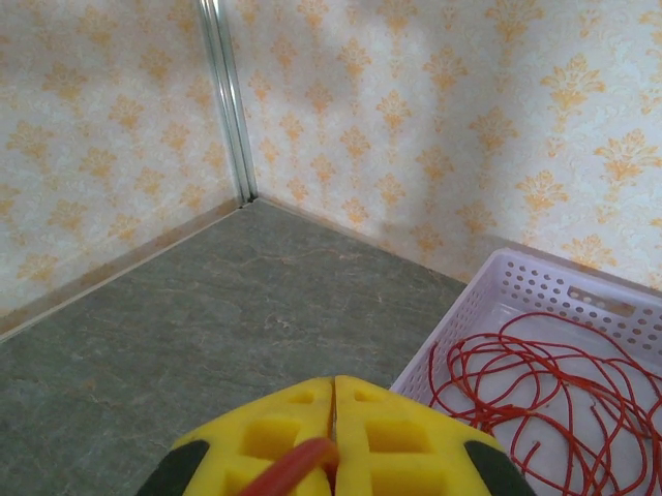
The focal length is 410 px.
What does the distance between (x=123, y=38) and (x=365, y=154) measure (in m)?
0.411

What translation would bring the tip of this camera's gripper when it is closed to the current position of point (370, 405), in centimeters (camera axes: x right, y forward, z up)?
(0.6, -1.9, 0.5)

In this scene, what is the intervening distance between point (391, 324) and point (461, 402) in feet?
0.447

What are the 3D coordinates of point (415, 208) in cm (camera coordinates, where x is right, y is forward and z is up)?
(12.2, 61.8, 5.6)

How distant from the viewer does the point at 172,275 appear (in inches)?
25.55

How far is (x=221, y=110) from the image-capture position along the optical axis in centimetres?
77.7

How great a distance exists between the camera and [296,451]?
5.9cm

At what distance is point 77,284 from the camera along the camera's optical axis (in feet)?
2.266

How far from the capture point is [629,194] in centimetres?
42.3

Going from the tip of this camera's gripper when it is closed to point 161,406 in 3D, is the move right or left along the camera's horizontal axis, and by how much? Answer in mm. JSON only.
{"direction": "left", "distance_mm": 196}

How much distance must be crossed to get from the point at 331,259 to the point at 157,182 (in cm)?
35.8

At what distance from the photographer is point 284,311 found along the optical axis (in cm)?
56.7

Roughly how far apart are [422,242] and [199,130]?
18.38 inches

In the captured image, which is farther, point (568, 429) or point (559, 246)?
point (559, 246)

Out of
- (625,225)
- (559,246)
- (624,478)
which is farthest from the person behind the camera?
(559,246)

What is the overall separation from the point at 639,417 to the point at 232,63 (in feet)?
2.558

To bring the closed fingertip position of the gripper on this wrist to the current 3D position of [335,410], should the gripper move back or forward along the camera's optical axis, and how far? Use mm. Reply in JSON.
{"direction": "back", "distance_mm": 20}

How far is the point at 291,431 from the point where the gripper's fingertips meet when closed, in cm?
2.5

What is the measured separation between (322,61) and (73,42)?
35.4 cm

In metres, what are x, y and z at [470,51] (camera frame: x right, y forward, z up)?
(0.155, 0.462, 0.223)

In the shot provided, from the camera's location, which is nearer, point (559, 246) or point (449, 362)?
point (449, 362)

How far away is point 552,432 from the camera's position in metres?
0.399

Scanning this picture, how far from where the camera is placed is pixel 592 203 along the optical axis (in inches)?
17.75

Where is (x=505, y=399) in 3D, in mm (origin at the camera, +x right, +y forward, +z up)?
(182, 430, -166)

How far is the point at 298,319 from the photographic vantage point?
21.74 inches

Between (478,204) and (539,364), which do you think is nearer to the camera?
(539,364)

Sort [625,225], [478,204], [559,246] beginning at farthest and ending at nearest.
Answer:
[478,204] > [559,246] > [625,225]
